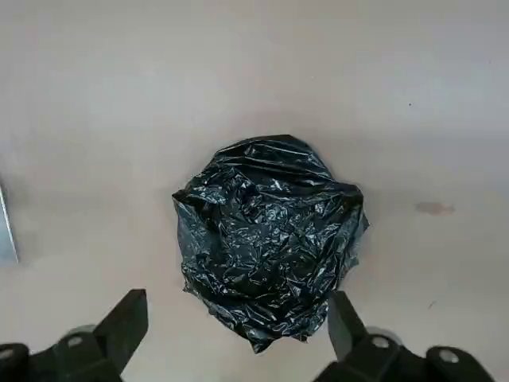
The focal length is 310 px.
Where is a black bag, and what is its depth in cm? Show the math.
Position in the image: (270, 237)
Opposite edges: (206, 306), (326, 168)
Size in pixels = sqrt((326 - 206)**2 + (306 - 168)**2) = 183 px
True size ~ 33.2 cm
Depth = focal length * true size / size in pixels = 310 * 33.2 / 183 = 56.2 cm
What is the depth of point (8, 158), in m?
0.562
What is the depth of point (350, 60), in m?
0.505
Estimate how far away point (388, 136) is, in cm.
53.4
